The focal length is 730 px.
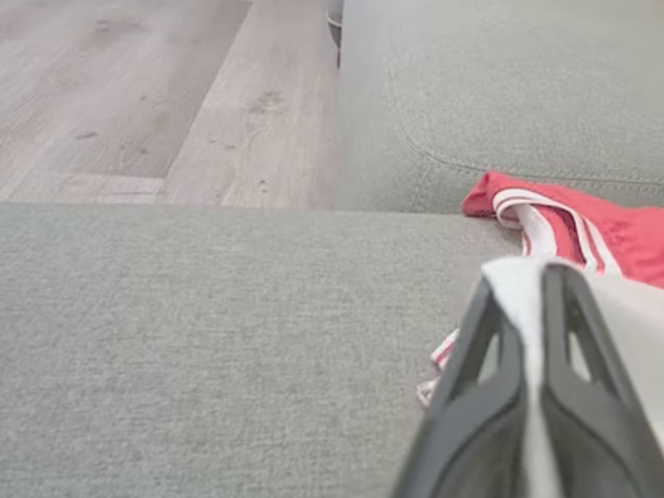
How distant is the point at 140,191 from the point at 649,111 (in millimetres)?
799

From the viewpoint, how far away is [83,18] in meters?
1.918

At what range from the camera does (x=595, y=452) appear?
69 mm

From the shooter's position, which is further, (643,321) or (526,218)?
(526,218)

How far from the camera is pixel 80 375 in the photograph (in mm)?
247

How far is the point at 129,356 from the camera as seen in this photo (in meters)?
0.255

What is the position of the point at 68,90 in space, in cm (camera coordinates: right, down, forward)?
(-47.2, -29.4, 150.6)

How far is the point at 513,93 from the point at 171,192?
687 millimetres

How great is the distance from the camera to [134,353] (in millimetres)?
256

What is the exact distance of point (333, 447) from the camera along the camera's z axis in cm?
21.6

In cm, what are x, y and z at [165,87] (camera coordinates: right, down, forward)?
(-31.2, -31.5, 154.7)

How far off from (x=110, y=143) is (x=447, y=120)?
33.79 inches

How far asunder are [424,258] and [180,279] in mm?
97

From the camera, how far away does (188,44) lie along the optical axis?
71.13 inches

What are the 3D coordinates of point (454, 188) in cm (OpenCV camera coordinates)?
(8.7, -4.4, 52.6)

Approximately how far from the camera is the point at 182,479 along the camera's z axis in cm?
20.9

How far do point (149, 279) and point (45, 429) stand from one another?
8.4 centimetres

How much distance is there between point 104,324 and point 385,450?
0.364ft

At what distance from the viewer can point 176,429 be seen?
8.87 inches
